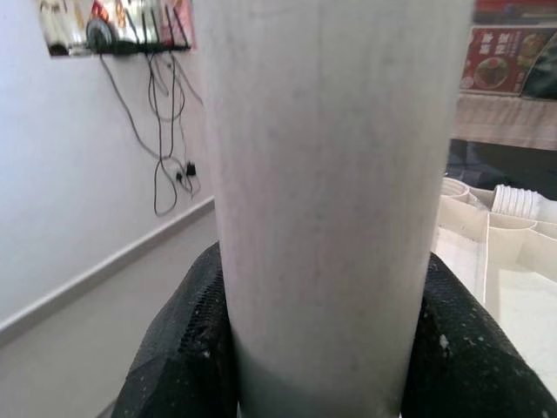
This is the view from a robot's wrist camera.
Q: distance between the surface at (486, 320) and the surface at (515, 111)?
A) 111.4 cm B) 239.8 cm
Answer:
A
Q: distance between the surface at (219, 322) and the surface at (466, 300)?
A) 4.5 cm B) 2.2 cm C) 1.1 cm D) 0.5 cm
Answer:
A
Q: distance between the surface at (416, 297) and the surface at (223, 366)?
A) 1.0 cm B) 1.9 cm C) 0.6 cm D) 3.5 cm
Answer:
D
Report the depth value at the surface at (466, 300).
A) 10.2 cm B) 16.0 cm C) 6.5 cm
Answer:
C
